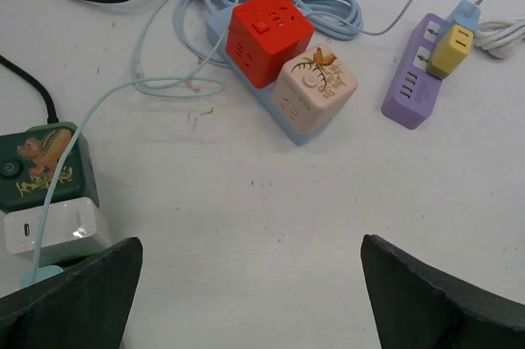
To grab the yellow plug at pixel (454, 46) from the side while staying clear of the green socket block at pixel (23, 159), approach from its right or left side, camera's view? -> Right.
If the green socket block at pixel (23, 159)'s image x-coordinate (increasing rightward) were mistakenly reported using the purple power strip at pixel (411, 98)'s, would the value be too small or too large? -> Too large.
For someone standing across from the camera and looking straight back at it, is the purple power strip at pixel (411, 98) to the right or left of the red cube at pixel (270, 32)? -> Left.
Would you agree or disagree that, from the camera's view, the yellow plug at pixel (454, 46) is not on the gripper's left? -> Agree.
